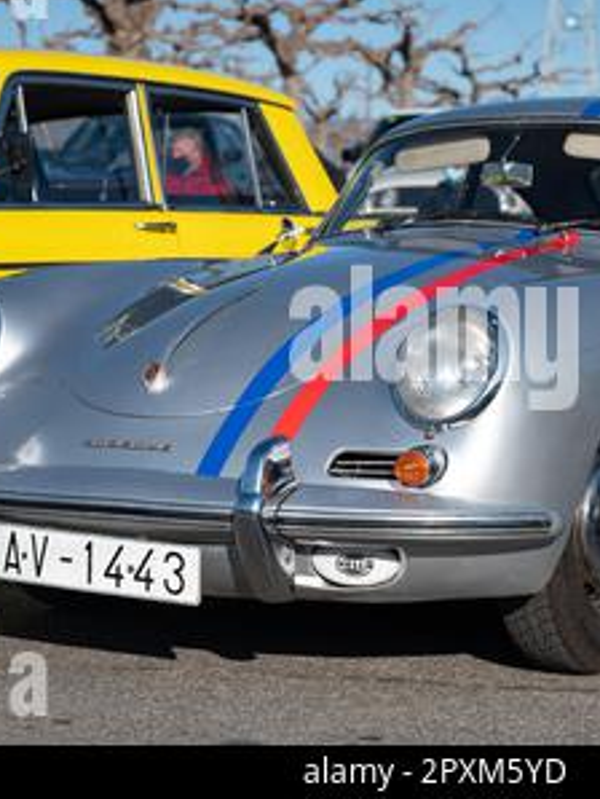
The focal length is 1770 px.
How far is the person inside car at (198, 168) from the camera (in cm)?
732.8
